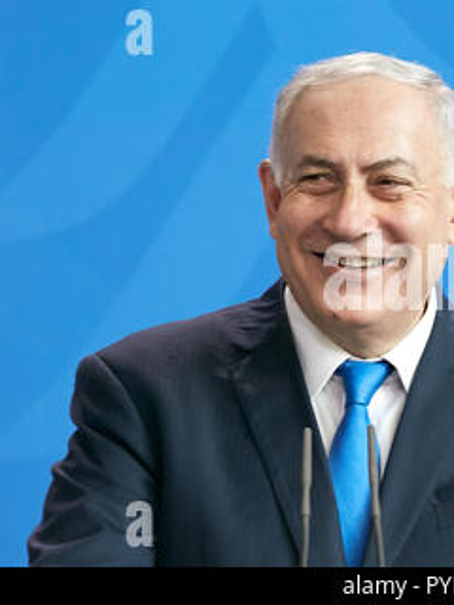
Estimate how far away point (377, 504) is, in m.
4.095
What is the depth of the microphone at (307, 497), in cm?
409.0
